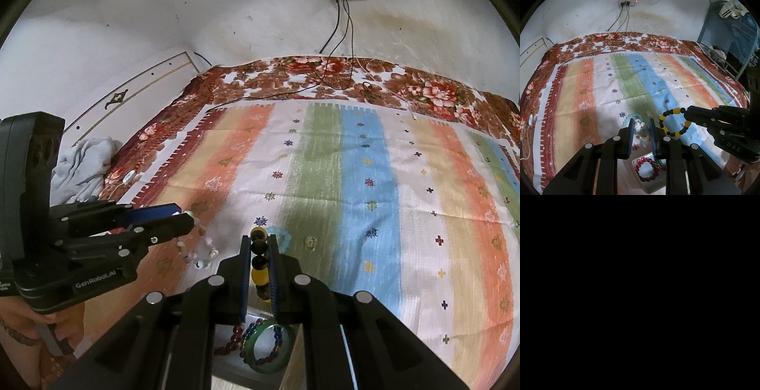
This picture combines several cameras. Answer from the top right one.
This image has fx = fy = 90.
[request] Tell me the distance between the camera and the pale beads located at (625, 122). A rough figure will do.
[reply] The depth at the pale beads located at (625, 122) is 29 centimeters.
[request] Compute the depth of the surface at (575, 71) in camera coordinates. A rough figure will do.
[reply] The estimated depth of the surface at (575, 71) from the camera is 41 centimeters.
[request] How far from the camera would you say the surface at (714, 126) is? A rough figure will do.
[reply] The depth at the surface at (714, 126) is 8 centimeters.
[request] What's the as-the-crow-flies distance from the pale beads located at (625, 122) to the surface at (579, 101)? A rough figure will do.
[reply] As the crow flies, the pale beads located at (625, 122) to the surface at (579, 101) is 20 centimeters.
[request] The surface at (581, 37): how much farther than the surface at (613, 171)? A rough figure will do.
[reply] From the camera, the surface at (581, 37) is more distant than the surface at (613, 171) by 61 centimeters.
